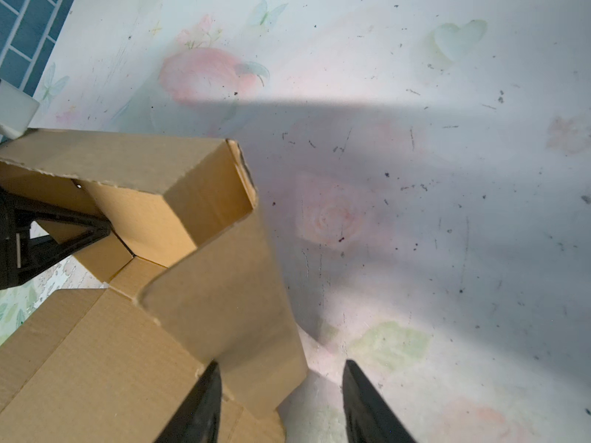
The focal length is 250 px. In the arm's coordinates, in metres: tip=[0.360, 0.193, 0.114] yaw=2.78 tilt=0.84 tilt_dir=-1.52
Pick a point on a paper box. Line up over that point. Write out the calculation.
Paper box: pixel (90, 364)
Going straight down, the gripper lands at: (331, 343)
Gap right in the image ≈ -0.187 m
Gap up in the image ≈ -0.017 m
Image right, in the arm's axes = (cos(yaw), sin(yaw)) = (cos(2.78), sin(2.78)) = (-0.935, 0.354)
Image up, in the arm's axes = (-sin(yaw), cos(yaw)) = (-0.354, -0.935)
Move = gap right × image right + gap up × image up = -0.187 × (-0.935, 0.354) + (-0.017) × (-0.354, -0.935) = (0.181, -0.050) m
Goal = tip + move = (0.360, 0.193) + (0.181, -0.050) = (0.541, 0.143) m
Distance to move = √(0.181² + (-0.050)²) = 0.188 m
Lined up before the move (within 0.02 m)? 0.188 ≥ 0.02, so no
